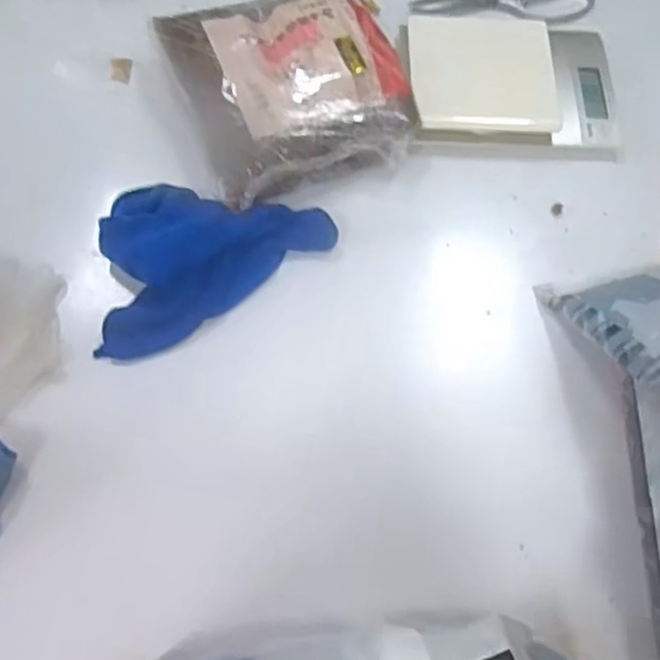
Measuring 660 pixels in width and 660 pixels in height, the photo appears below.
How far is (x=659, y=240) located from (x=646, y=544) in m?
0.29

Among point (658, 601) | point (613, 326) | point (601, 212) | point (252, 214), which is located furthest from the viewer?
point (601, 212)

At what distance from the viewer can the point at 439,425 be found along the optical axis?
0.58 metres

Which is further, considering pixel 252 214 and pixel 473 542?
pixel 252 214

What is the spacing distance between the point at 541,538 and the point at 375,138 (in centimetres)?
36.1

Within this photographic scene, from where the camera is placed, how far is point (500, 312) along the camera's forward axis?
0.62 m

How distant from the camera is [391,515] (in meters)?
0.56

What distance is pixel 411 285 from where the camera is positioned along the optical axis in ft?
2.04

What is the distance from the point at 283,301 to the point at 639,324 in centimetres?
27.8

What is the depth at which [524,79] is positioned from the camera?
2.261 ft

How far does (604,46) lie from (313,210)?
1.270ft

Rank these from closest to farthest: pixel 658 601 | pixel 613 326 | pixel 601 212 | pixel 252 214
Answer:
1. pixel 658 601
2. pixel 613 326
3. pixel 252 214
4. pixel 601 212

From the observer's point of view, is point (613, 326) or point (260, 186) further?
point (260, 186)

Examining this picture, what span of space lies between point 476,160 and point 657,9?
30.8 cm

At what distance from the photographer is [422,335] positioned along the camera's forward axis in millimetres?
603

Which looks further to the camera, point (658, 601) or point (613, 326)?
point (613, 326)

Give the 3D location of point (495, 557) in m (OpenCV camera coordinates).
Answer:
(0.124, 0.171, 0.547)

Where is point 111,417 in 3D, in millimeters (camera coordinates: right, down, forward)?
(-176, 70, 567)

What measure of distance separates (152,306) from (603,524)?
39.3 centimetres

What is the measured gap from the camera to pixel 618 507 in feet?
1.81

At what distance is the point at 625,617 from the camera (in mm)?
528

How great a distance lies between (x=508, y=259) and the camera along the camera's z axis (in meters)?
0.65

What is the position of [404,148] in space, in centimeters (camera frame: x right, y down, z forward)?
(6.7, -16.4, 63.7)
